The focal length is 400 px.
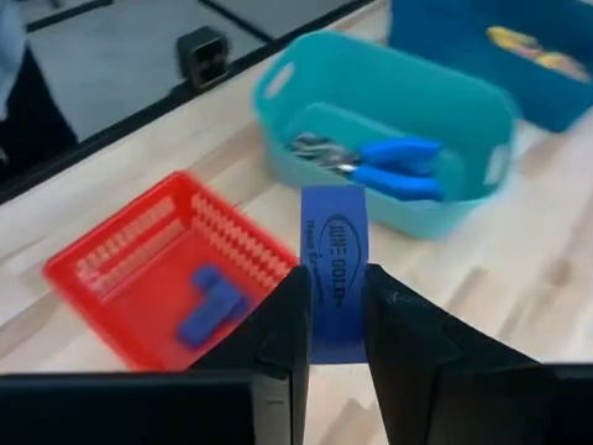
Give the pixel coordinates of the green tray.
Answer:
[473,186]

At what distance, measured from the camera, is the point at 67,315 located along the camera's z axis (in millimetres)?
287

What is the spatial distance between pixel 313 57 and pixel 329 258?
319 millimetres

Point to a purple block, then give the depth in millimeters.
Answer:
(334,287), 107 millimeters

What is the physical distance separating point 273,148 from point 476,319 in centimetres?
20.7

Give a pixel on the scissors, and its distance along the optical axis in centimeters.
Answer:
(387,163), 35.0 centimeters

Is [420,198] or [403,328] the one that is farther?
[420,198]

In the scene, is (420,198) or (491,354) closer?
(491,354)

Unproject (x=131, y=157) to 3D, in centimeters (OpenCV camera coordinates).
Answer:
(-15.2, -6.0, 37.5)

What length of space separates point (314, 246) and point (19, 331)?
0.873 ft

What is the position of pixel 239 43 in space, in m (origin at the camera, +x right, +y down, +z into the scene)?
(-0.268, -0.837, 1.886)

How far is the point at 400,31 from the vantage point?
1.543ft

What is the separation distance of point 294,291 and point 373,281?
0.020m

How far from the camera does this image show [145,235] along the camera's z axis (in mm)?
295

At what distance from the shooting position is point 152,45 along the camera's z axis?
5.955ft

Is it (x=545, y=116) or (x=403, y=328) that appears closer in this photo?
(x=403, y=328)

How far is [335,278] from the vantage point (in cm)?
10.8

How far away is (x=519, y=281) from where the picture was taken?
33.4cm

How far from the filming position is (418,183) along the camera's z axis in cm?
32.2

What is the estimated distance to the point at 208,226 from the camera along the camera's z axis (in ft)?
1.008
